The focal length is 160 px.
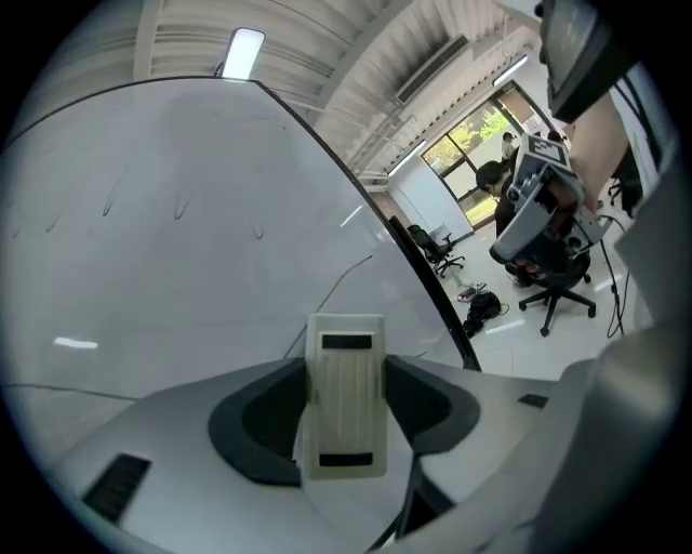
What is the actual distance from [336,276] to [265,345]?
3.98 inches

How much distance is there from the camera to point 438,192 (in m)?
3.718

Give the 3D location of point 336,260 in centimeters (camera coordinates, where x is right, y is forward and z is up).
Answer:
(-1.0, 19.1, 1.6)

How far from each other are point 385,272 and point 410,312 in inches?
2.87

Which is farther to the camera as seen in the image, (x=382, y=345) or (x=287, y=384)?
(x=382, y=345)

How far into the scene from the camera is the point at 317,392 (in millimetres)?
101

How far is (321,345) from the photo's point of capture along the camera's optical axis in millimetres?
107

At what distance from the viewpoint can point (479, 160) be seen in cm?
300.7

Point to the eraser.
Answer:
(346, 395)

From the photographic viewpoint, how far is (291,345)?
0.126m

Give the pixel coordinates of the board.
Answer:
(162, 250)

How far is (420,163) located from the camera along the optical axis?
363.2 cm

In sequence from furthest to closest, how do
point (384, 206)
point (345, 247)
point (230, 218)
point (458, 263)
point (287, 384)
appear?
point (384, 206), point (458, 263), point (345, 247), point (230, 218), point (287, 384)

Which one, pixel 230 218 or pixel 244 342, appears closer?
pixel 244 342

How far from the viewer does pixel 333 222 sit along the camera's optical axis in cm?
21.4

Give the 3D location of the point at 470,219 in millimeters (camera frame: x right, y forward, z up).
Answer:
(3397, 3694, 1487)

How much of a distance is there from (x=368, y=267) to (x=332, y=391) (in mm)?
154

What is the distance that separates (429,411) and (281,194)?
23.6 centimetres

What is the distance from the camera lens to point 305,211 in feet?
0.631
